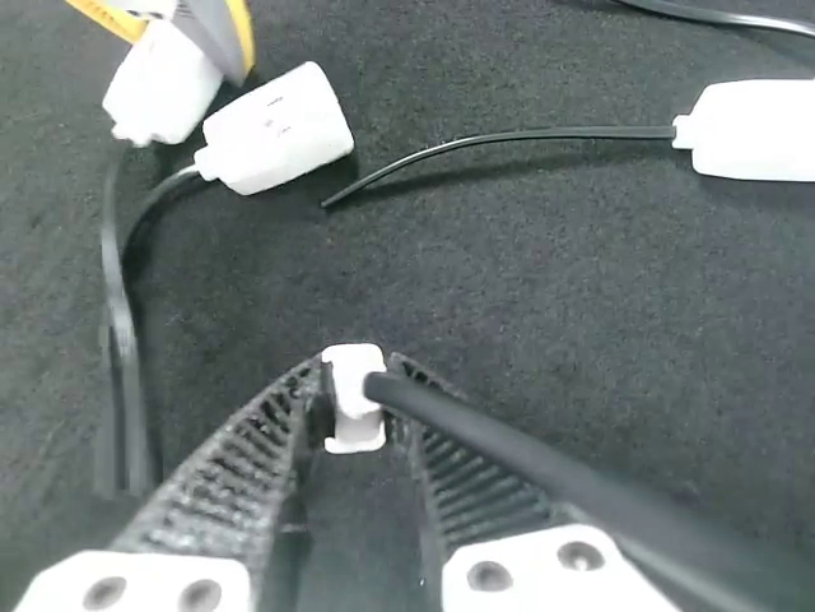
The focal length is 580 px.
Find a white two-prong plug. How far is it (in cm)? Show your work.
Position in the image: (350, 402)
Opposite edges: (352, 344), (357, 451)
Apparent size = sqrt((357 - 352)**2 + (451 - 344)**2) = 107 px
Physical size ~ 2.4 cm
Distance = focal length * physical size / apparent size = 580 * 2.4 / 107 = 13.0 cm
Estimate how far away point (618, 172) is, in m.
0.207
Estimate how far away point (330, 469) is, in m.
0.178
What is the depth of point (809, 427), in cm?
17.0
